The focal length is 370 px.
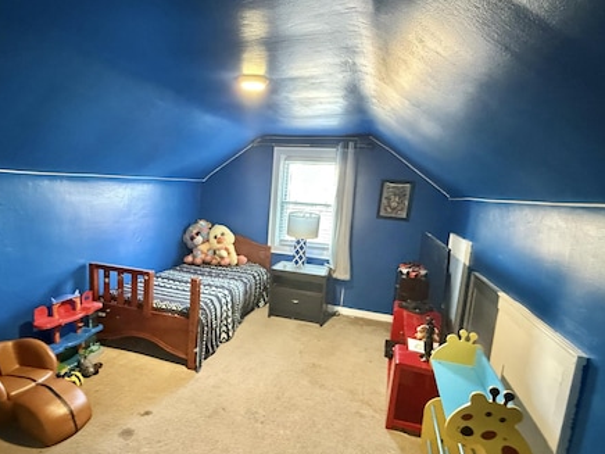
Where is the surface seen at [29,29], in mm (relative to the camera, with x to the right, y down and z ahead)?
(-997, -717, 1238)

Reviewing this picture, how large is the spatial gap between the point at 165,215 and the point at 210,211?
2.73ft

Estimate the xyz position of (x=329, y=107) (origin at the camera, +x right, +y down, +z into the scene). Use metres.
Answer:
(0.18, -0.90, 2.89)

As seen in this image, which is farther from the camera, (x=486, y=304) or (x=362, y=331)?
(x=362, y=331)

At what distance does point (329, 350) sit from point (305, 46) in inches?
102

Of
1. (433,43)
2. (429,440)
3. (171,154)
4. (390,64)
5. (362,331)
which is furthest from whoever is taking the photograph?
(362,331)

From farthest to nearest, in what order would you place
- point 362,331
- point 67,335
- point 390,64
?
point 362,331, point 67,335, point 390,64

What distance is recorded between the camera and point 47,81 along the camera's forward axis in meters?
1.59

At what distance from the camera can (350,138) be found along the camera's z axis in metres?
4.29

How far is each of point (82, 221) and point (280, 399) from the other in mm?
2117

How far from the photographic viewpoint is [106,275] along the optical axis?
2.84 metres

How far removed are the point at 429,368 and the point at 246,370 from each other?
52.8 inches

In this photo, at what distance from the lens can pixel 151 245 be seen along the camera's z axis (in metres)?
3.81

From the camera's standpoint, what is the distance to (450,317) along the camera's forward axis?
3045 mm

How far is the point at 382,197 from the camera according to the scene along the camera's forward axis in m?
4.30

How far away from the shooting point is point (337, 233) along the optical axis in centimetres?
433

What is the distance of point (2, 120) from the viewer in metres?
1.69

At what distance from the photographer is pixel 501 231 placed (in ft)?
7.27

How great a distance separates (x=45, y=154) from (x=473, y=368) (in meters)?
2.90

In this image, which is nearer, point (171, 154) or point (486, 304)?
point (486, 304)

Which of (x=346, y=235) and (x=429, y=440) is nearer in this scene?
(x=429, y=440)

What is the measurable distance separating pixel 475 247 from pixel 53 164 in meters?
2.98

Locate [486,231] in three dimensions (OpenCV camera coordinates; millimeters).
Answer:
(1137, 36, 2504)
